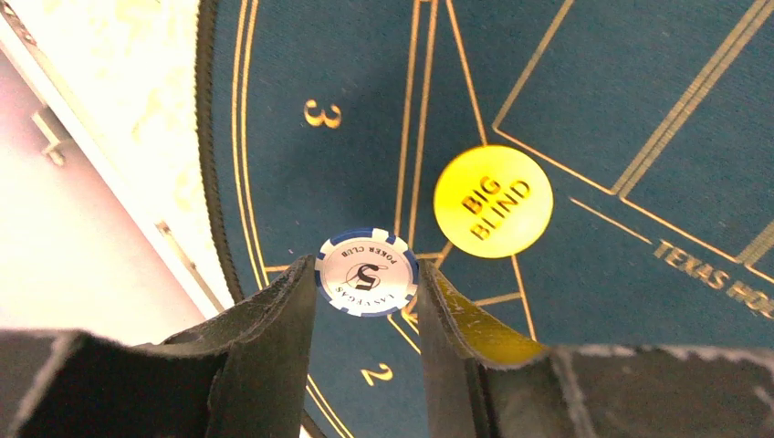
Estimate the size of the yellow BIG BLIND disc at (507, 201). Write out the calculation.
Physical span ≈ 5.1 cm
Edge pixels: (434, 201), (552, 201)
Span in pixels = 552 - 434 = 118 px
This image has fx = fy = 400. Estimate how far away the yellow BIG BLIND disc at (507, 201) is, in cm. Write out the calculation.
Distance from the camera = focal length * physical span / span in pixels = 400 * 5.1 / 118 = 17.3 cm
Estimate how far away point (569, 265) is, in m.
0.183
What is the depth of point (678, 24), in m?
0.146
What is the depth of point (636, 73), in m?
0.153
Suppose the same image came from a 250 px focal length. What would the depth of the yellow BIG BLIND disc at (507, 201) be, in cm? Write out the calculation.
Distance from the camera = focal length * physical span / span in pixels = 250 * 5.1 / 118 = 10.8 cm
